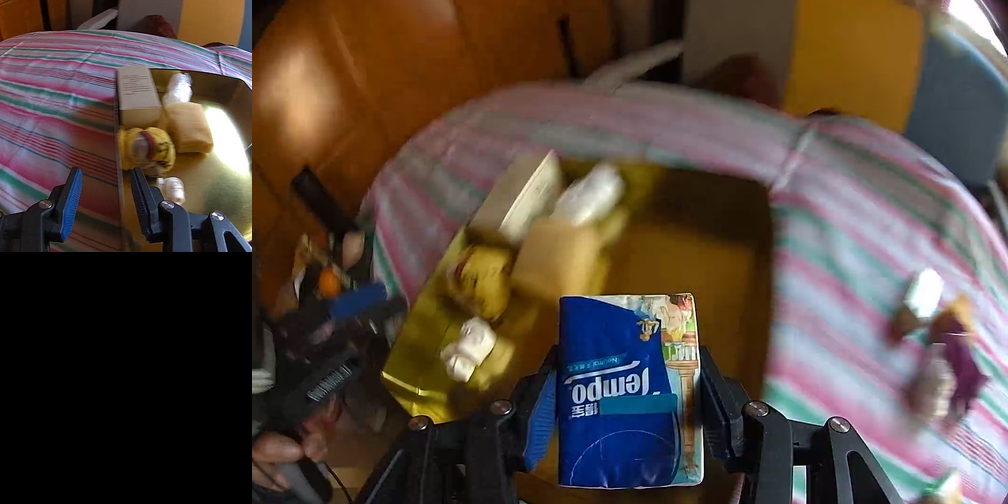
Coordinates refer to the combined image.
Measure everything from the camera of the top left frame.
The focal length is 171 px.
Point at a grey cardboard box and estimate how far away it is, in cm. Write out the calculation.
Position in the image: (139, 93)
Endpoints: (118, 98), (158, 95)
Span in pixels = √((158 − 118)² + (98 − 95)²) = 40 px
Real span ≈ 5.4 cm
Depth = focal length × real span ÷ span in pixels = 171 × 5.4 ÷ 40 = 23.1 cm
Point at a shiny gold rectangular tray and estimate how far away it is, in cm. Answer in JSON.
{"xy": [235, 163], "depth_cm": 20.5}
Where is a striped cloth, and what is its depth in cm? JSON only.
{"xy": [26, 104], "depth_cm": 29.9}
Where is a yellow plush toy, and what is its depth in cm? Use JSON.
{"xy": [147, 149], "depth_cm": 17.4}
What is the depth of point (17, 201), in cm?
18.0
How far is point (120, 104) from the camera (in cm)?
21.6
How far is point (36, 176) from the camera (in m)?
0.204
